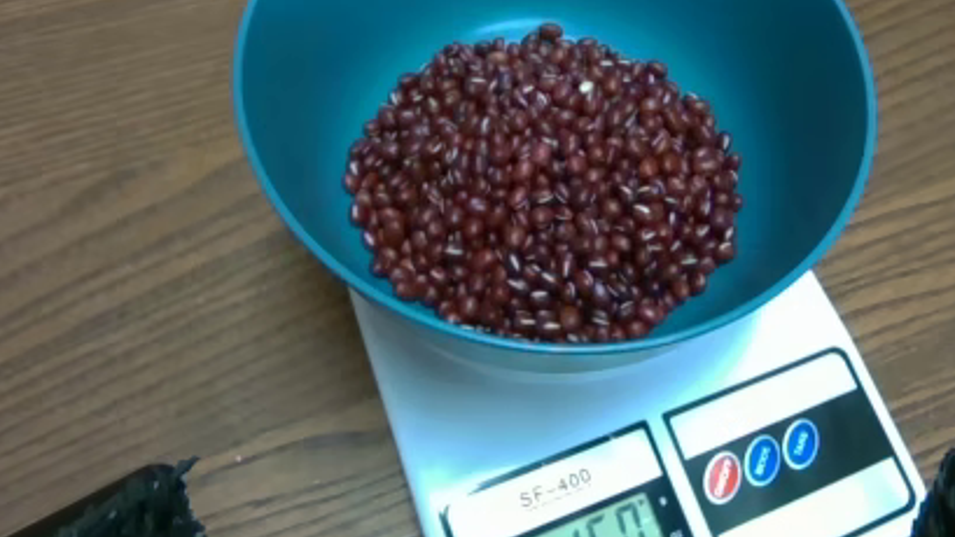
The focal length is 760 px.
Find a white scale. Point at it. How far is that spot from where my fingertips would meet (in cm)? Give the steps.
Where the fingertips would meet: at (561, 511), depth ≈ 9.5 cm
White scale: at (650, 493), depth ≈ 23.0 cm
Forward = object depth - fingertip depth = 23.0 - 9.5 = 13.5 cm
Right of the fingertips ≈ 2.5 cm
Down from the fingertips ≈ 4.2 cm
Distance = √(forward² + right² + down²) = √(13.5² + 2.5² + 4.2²) = 14.4 cm
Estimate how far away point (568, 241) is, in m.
0.222
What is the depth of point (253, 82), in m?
0.189
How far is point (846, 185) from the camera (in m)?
0.192
